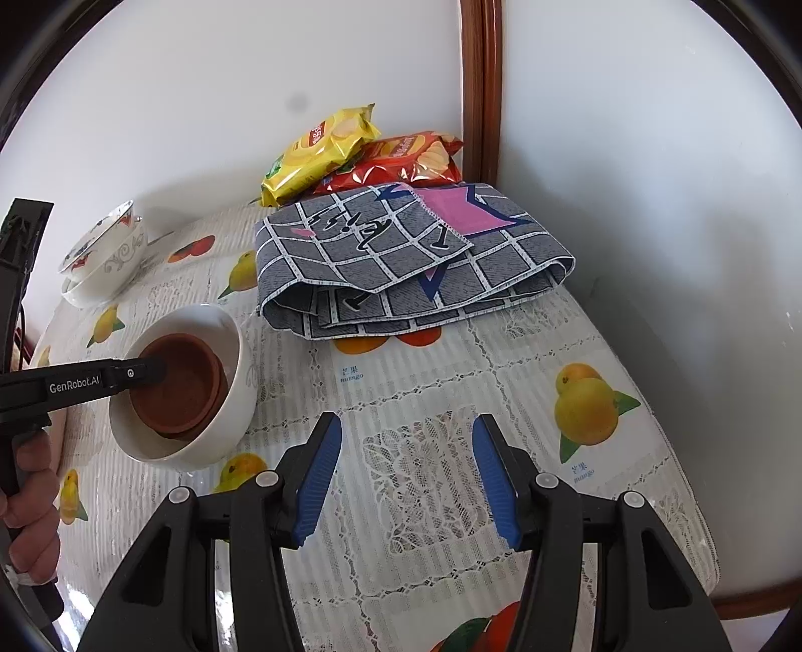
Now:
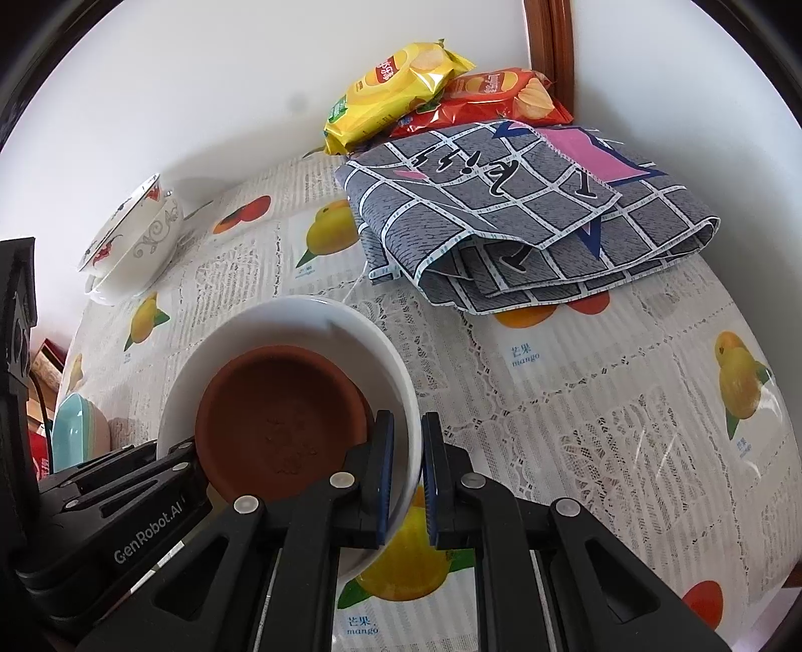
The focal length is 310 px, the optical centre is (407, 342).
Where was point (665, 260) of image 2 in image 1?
[509, 300]
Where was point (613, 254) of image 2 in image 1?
[447, 295]
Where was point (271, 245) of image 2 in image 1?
[205, 278]
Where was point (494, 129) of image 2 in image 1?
[379, 192]
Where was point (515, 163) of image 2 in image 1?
[388, 222]
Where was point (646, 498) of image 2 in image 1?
[443, 500]
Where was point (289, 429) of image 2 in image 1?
[177, 400]
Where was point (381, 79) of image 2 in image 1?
[311, 142]
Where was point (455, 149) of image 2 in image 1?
[342, 211]
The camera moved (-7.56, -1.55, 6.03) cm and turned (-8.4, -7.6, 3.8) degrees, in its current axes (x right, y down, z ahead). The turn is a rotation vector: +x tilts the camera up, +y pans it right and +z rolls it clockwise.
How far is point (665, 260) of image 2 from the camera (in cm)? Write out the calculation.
In image 1: (509, 300)
Lens distortion: too large to triangulate
Depth by eye ≈ 15.9 cm
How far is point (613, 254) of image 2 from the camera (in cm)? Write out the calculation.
In image 1: (447, 295)
Lens distortion: too large to triangulate
Depth by eye ≈ 16.3 cm
